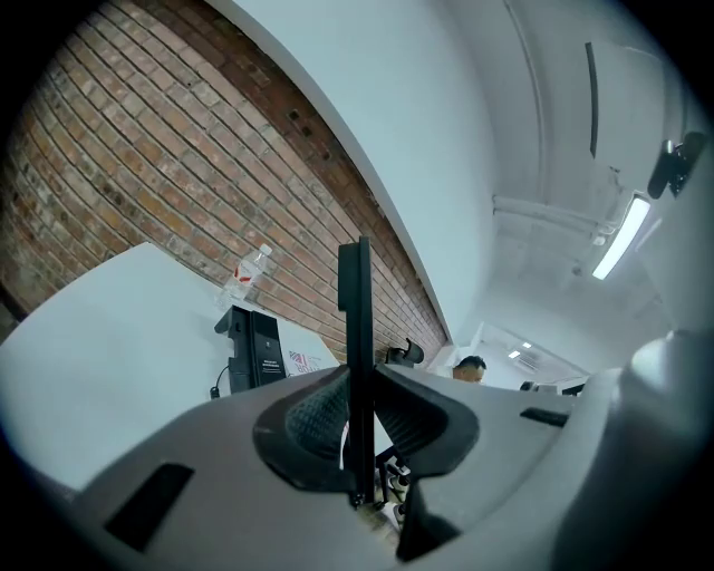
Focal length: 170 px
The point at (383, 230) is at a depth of 86.7 centimetres.
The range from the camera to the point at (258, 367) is 26.9 centimetres.
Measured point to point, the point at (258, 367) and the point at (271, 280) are 41.5 centimetres apart.
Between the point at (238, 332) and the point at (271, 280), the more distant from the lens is the point at (271, 280).
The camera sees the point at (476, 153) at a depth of 94.0 centimetres.
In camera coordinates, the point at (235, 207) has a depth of 45.1 centimetres.
